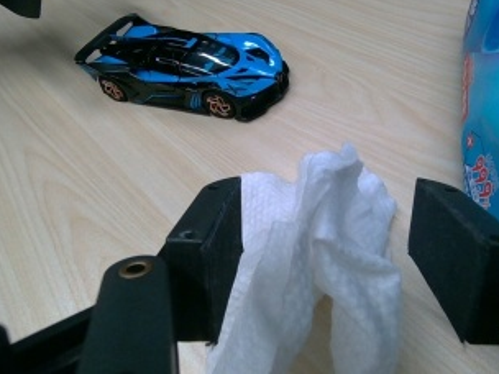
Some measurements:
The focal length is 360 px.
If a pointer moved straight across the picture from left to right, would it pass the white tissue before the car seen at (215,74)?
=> No.
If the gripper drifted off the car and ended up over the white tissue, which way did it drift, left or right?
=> Right.
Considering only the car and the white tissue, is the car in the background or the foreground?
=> The background.
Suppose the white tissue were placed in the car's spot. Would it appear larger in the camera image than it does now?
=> No.
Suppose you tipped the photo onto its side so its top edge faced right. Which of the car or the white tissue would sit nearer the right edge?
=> The car.
